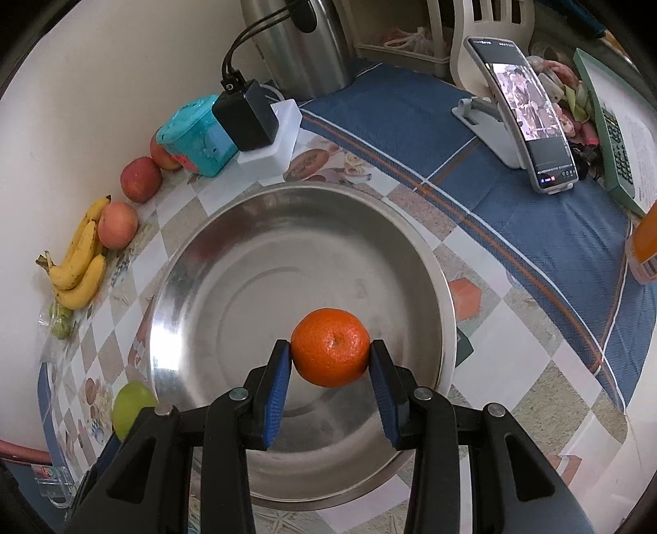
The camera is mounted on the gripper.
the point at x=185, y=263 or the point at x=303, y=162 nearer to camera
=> The point at x=185, y=263 is nearer the lens.
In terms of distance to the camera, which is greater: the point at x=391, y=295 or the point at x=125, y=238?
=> The point at x=125, y=238, by depth.
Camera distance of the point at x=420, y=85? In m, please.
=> Roughly 0.25 m from the viewpoint.
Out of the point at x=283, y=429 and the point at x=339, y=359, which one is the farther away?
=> Farther: the point at x=283, y=429
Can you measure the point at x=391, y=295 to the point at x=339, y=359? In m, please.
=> Approximately 0.07 m.
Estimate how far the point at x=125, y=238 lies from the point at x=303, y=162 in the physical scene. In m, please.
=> The distance is about 0.27 m.
